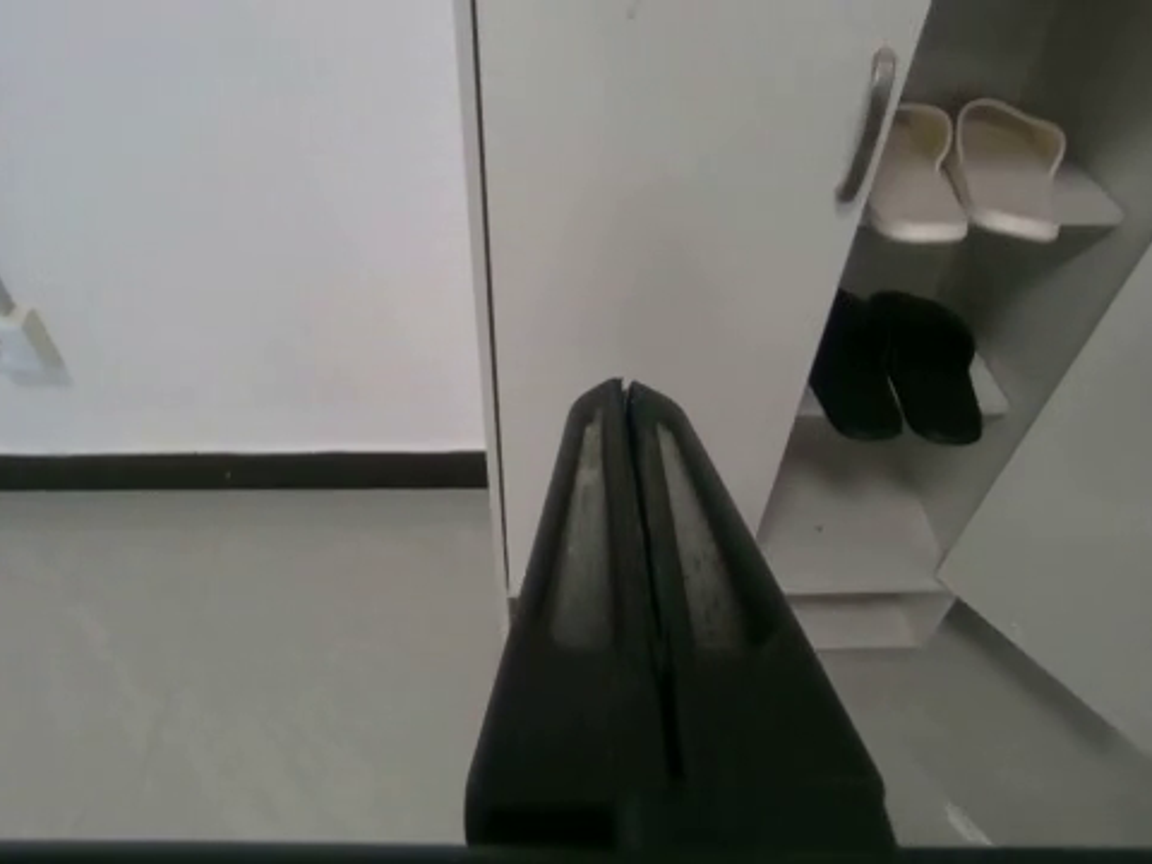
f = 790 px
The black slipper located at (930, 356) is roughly 80 millimeters across.
